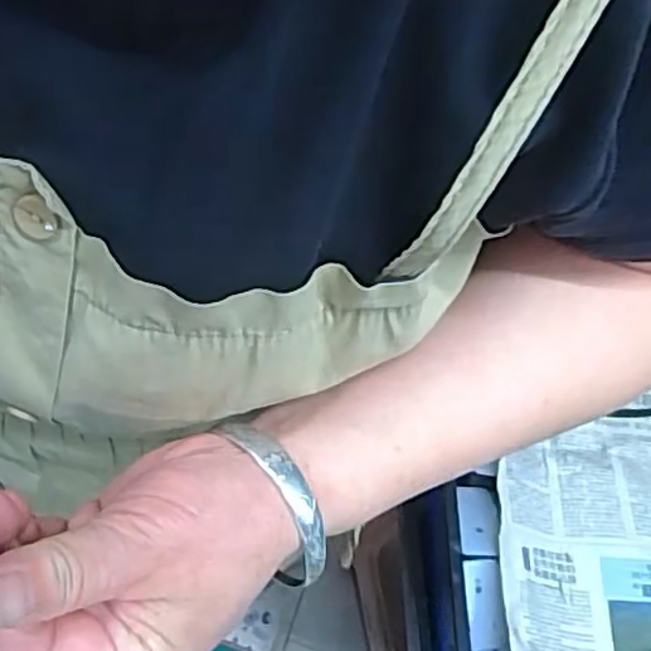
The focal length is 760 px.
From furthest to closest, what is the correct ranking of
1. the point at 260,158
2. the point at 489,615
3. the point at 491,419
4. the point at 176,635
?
the point at 489,615 → the point at 491,419 → the point at 176,635 → the point at 260,158

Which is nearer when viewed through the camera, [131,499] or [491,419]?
[131,499]

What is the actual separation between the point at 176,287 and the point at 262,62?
0.059 meters

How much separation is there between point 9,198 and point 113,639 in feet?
0.419

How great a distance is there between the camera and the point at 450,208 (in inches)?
6.98

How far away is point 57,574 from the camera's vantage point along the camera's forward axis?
189 millimetres

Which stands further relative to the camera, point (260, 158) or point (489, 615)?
point (489, 615)

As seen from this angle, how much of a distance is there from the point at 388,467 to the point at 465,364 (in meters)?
0.046

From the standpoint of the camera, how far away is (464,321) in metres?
0.280

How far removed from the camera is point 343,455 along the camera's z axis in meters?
0.248

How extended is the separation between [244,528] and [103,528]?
1.64 inches

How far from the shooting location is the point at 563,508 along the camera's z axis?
646mm

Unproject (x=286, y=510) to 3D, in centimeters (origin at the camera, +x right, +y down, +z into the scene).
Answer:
(-1.3, 5.8, 23.0)

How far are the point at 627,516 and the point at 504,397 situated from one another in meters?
0.432

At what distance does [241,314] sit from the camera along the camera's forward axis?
208 mm

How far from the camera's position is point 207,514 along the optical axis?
0.214 meters

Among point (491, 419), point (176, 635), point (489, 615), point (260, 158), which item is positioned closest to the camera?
point (260, 158)

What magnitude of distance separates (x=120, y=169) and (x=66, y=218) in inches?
0.96

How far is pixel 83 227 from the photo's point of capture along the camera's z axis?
210 mm

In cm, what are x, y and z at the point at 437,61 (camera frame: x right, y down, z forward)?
(2.3, -5.6, 18.2)

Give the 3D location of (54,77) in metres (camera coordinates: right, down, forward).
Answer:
(-0.067, -0.059, 0.187)

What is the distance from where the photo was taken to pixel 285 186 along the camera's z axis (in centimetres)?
18.9
